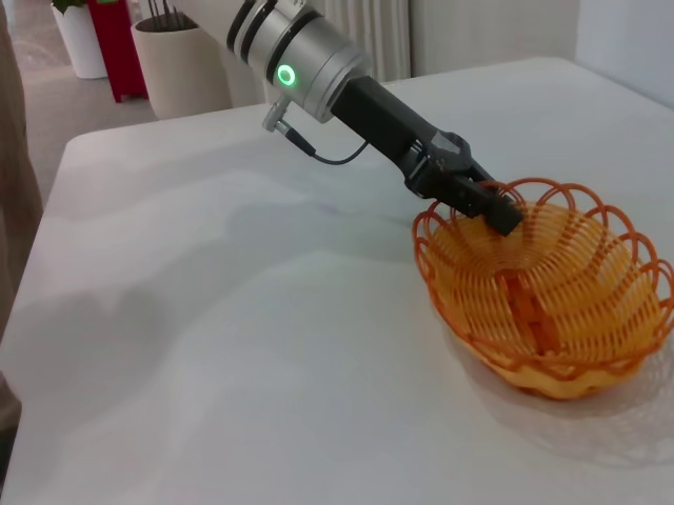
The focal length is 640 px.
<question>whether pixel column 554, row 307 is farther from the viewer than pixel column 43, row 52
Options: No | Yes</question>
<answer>No</answer>
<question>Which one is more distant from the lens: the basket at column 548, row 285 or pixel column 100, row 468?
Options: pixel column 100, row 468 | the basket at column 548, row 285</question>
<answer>the basket at column 548, row 285</answer>
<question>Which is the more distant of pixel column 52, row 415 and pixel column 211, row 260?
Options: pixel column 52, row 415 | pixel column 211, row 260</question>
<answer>pixel column 211, row 260</answer>
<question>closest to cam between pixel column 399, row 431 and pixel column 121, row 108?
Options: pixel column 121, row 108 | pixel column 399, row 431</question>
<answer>pixel column 399, row 431</answer>
